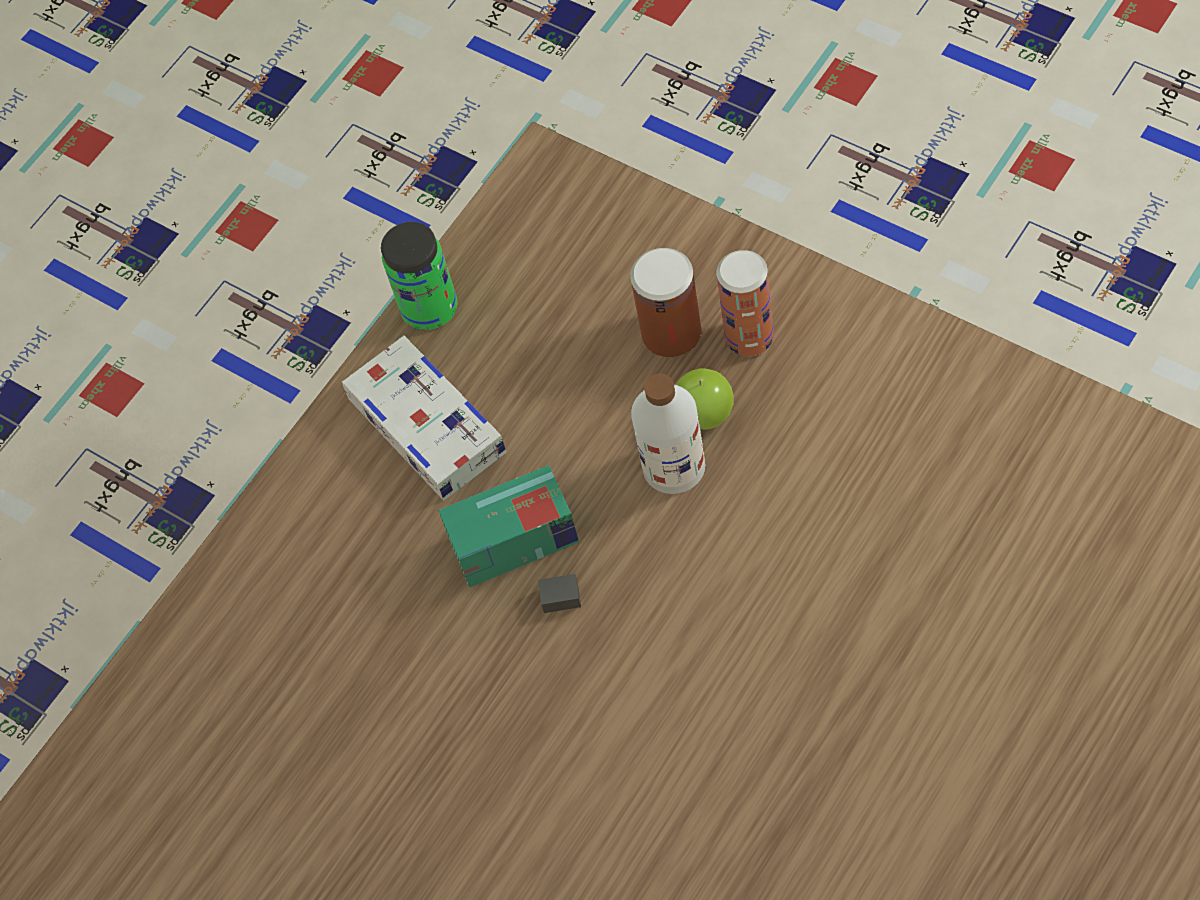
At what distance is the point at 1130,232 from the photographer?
3.216 m

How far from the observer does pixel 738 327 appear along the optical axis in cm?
240.3

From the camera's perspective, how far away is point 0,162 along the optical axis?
11.553ft

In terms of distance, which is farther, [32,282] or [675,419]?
[32,282]

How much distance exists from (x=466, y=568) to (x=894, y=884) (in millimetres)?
536

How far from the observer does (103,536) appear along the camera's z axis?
3.170 m

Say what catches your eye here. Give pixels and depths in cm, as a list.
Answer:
- can (666,302): 236.8 cm

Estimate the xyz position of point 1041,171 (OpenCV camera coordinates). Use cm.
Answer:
(63.9, -40.3, 328.4)

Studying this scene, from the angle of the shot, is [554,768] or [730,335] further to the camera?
[730,335]

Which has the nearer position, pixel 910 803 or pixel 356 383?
pixel 910 803

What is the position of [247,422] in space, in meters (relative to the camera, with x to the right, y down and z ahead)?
(-0.503, -0.039, 3.234)

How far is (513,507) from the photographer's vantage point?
2.324m

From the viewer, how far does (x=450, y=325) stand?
2.522m

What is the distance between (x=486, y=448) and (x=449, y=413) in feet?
0.196

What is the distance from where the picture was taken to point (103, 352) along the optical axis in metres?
3.323

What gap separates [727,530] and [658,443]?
5.22 inches

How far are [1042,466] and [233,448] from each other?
1.307 meters

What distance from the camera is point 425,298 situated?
8.077ft
